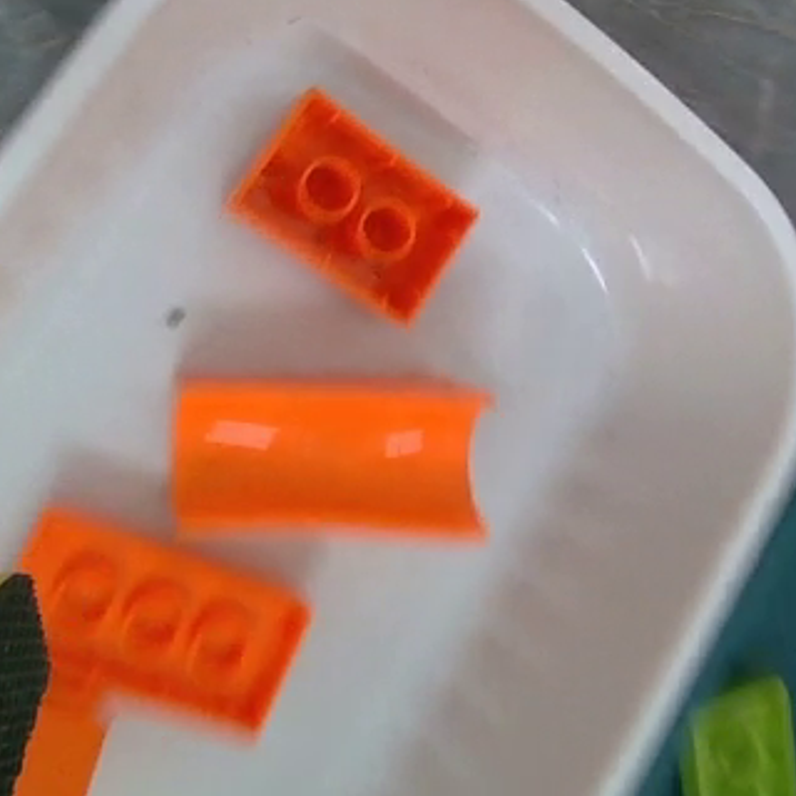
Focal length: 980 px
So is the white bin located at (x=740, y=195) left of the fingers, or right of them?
I'd say right.
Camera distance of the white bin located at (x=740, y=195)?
8.1 inches.
